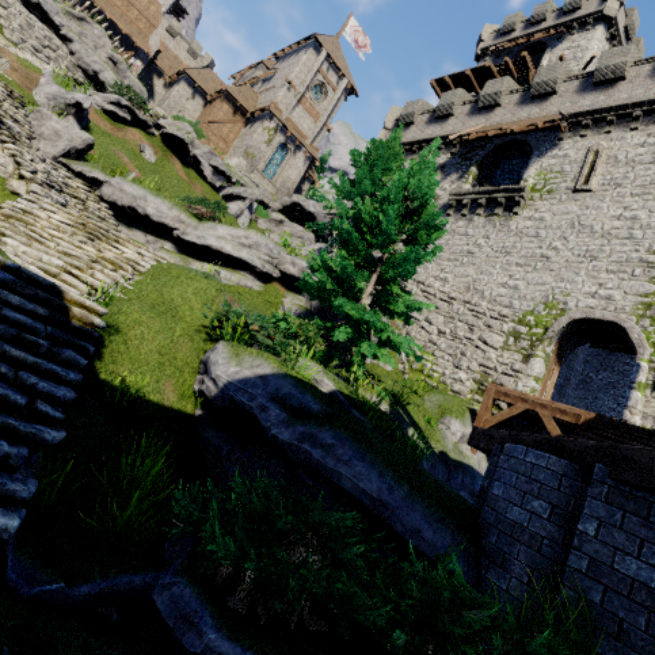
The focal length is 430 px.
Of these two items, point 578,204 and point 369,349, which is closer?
point 369,349

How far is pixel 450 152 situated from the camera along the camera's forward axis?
24157mm

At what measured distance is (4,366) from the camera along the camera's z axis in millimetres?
5169

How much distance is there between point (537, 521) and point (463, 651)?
249cm

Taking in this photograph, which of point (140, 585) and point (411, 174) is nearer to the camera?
point (140, 585)

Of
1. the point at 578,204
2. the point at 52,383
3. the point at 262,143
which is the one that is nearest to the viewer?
the point at 52,383

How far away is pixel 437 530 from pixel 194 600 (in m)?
3.34

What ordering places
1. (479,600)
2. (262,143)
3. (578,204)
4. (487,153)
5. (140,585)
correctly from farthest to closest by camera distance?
(262,143)
(487,153)
(578,204)
(140,585)
(479,600)

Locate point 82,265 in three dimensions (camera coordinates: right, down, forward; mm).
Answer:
(-5695, -1492, 10184)

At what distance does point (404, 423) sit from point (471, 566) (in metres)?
5.91

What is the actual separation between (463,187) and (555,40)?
19.7 meters

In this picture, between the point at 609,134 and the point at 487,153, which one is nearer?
the point at 609,134

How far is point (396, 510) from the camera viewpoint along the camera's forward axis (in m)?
6.10

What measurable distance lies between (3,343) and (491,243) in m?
18.9

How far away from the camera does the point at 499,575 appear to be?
216 inches

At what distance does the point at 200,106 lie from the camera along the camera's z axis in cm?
3906

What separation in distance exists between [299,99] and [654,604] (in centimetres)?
4239

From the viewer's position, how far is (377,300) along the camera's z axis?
1262 cm

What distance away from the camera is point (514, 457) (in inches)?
241

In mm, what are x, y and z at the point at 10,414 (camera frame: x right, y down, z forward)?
(-3436, 916, 4917)

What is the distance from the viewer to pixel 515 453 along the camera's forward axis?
6121 mm

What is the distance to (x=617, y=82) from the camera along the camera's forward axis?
18.6m

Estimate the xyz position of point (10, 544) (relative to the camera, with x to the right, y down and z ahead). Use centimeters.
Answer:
(-295, 200, 433)
